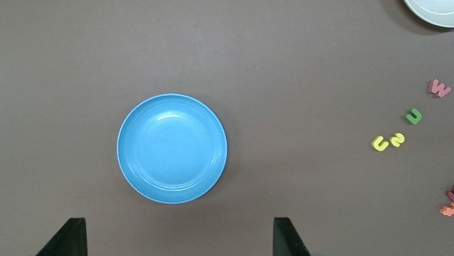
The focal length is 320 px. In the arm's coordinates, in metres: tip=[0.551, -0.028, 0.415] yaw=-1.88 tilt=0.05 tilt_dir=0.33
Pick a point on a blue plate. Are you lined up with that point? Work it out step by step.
Blue plate: at (171, 148)
Going straight down, the gripper lands at: (202, 126)
Offset right in the image ≈ -0.057 m
Offset up in the image ≈ -0.039 m
Image right, in the arm's axes = (cos(yaw), sin(yaw)) = (cos(-1.88), sin(-1.88)) = (-0.304, -0.953)
Image up, in the arm's axes = (-sin(yaw), cos(yaw)) = (0.953, -0.304)
Move = offset right · image right + offset up · image up = -0.057 · (-0.304, -0.953) + (-0.039) · (0.953, -0.304) = (-0.020, 0.066) m
Target = tip + move = (0.551, -0.028) + (-0.020, 0.066) = (0.531, 0.038) m
Length of the move = √((-0.020)² + 0.066²) = 0.069 m
Lined up (within 0.02 m)? 0.069 ≥ 0.02, so no
